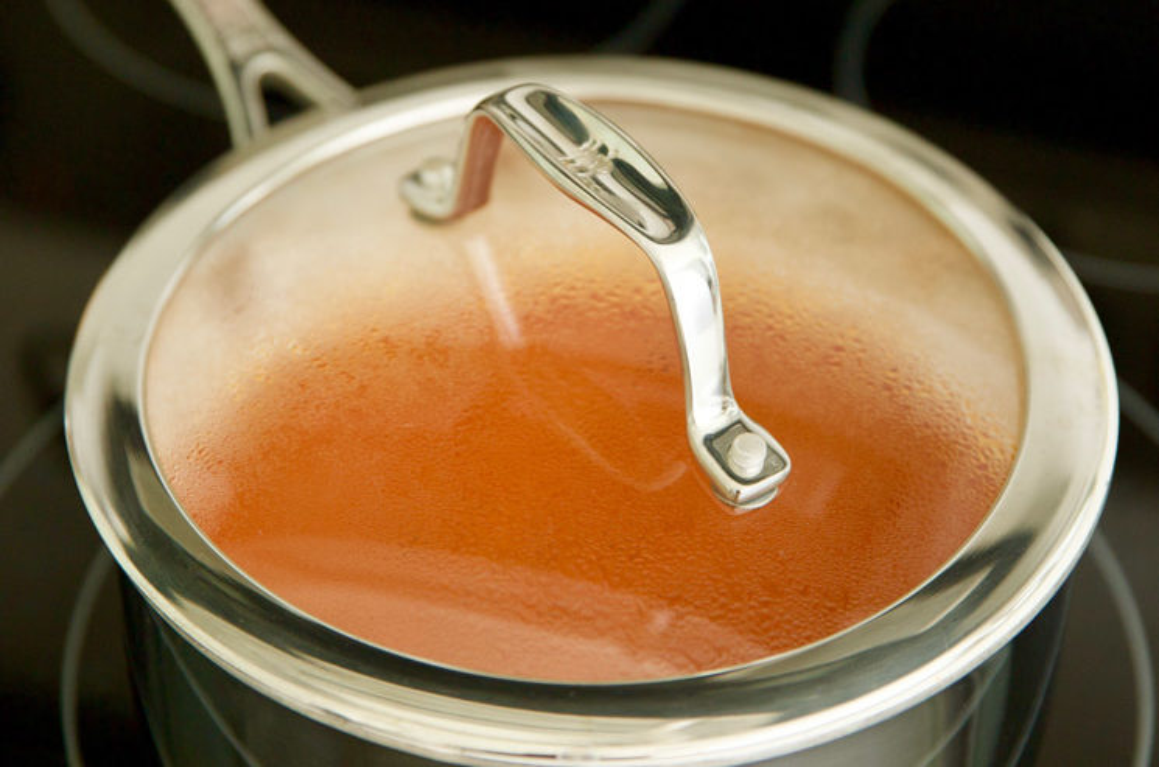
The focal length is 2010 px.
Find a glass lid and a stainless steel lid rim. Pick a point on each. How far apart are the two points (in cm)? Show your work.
Glass lid: at (571, 403), depth ≈ 41.9 cm
Stainless steel lid rim: at (588, 713), depth ≈ 35.9 cm
Offset in the image plane ≈ 5.5 cm
Depth offset = 41.9 − 35.9 = 6.0 cm
Total distance = √(offset in the image plane² + depth offset²) = √(5.5² + 6.0²) = 8.1 cm
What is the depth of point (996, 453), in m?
0.412
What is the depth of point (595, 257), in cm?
45.4
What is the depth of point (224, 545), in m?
0.397
